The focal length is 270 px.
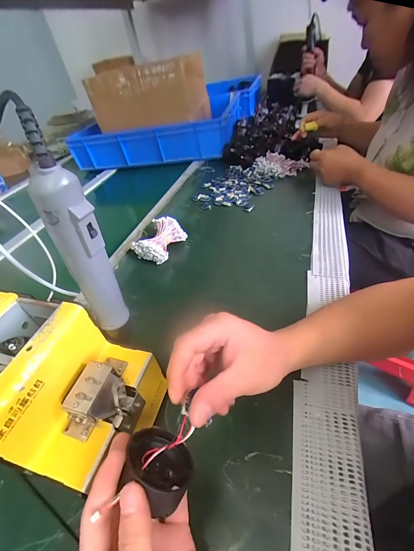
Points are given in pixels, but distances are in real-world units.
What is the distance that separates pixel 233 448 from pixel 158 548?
10.5 centimetres

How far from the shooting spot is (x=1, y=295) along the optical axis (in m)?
0.28

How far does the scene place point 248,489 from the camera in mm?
245

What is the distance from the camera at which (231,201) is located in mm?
670

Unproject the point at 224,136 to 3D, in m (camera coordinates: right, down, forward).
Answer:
(0.056, -0.458, 0.883)

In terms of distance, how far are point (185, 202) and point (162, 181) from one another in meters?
0.41

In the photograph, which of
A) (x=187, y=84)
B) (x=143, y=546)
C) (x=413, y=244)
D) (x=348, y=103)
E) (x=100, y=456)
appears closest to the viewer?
(x=143, y=546)

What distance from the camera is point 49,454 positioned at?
0.22 metres

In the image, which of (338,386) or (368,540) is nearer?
(368,540)

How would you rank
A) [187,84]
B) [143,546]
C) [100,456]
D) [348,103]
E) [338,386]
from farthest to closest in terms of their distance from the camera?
[348,103]
[187,84]
[338,386]
[100,456]
[143,546]

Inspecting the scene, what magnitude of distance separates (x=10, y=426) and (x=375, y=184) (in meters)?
0.67

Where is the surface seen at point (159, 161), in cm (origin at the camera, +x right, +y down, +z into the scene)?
(-16.7, -40.3, 94.6)

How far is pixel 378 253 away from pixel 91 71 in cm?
250.5

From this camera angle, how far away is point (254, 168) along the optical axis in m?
0.77

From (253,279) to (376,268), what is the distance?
1.158ft

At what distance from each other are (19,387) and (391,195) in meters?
0.64

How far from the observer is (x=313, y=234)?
0.53m

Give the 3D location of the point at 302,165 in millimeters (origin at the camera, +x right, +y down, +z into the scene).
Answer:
(281, -324, 787)

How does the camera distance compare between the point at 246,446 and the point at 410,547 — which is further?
the point at 410,547

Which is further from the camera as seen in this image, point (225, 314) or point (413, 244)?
point (413, 244)

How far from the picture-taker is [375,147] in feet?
2.18

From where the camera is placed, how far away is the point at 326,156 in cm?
60.3

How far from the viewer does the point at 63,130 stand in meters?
1.39
